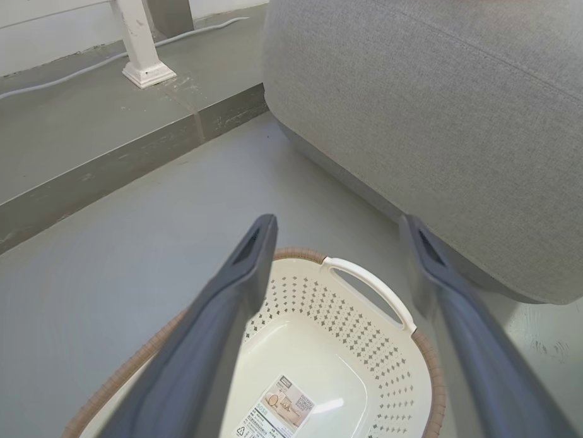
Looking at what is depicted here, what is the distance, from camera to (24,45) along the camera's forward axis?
0.626 metres

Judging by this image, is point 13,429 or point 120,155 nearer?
point 13,429

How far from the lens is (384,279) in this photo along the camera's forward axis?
465 mm

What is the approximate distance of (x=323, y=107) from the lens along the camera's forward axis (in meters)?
0.403

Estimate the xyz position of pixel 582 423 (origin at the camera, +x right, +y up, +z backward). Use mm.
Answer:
(381, -272, -354)

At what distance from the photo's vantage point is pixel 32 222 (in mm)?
470

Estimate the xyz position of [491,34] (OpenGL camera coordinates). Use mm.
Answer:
(187, 174, -258)

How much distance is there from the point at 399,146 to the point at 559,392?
0.404 m

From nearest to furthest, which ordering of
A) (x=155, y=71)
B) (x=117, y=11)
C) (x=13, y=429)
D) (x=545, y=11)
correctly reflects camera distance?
(x=545, y=11), (x=13, y=429), (x=117, y=11), (x=155, y=71)

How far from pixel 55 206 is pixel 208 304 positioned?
1.712 feet

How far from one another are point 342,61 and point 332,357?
0.364 m

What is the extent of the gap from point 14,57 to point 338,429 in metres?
0.866

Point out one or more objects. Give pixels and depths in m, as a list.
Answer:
- basket (366, 363): 0.379 m

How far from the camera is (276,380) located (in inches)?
15.05

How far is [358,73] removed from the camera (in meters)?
0.337

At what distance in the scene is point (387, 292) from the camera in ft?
0.928

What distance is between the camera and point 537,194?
26.3 cm

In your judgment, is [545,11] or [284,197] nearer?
[545,11]
